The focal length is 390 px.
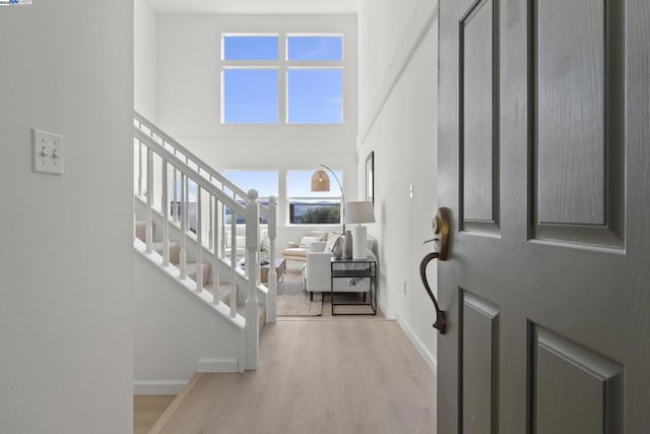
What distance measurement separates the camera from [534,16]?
2.32ft

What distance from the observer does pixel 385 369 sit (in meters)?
2.60

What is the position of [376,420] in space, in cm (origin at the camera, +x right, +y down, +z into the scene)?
(26, 102, 197)

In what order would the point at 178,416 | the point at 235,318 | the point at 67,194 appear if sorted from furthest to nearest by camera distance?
the point at 235,318, the point at 178,416, the point at 67,194

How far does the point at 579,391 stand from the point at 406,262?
2.80 metres

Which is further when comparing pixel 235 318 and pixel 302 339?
pixel 302 339

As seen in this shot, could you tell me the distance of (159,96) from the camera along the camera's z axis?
834 centimetres

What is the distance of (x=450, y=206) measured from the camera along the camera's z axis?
3.65 feet

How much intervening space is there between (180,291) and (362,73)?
5856 millimetres

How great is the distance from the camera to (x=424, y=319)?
2.75 meters

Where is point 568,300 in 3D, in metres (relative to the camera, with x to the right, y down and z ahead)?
(0.38, 0.13, 0.61)

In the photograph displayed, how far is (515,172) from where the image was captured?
77 centimetres

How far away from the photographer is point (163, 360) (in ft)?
8.31

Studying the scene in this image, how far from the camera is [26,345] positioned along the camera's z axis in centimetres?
108

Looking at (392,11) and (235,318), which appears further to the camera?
(392,11)

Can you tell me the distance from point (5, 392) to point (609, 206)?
54.4 inches

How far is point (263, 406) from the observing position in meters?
2.11

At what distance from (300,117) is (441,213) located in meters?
7.77

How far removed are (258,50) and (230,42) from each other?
0.64 meters

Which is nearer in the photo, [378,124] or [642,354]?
[642,354]

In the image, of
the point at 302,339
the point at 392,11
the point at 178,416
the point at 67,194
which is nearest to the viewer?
the point at 67,194

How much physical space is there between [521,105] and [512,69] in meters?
0.09

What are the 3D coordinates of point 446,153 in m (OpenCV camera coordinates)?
(0.35, -0.18, 1.14)
